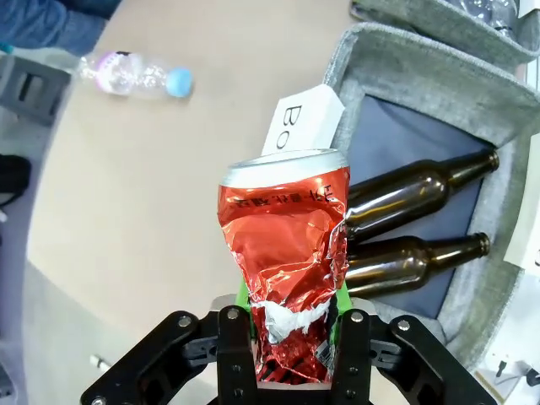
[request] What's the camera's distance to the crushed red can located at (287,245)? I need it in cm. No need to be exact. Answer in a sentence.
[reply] In this image, the depth of the crushed red can located at (287,245) is roughly 10 centimeters.
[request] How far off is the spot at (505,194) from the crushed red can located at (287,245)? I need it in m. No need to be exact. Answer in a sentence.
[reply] The spot at (505,194) lies at a distance from the crushed red can located at (287,245) of about 0.29 meters.
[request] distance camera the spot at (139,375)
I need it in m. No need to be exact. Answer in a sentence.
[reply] From where the picture was taken, the spot at (139,375) is about 0.08 meters away.
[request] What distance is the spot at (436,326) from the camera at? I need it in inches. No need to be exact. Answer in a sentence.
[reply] The spot at (436,326) sits 11 inches from the camera.
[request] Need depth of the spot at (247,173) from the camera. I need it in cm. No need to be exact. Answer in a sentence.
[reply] Along the camera's viewing axis, the spot at (247,173) is 11 centimeters out.
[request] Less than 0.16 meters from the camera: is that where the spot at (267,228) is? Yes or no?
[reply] Yes.
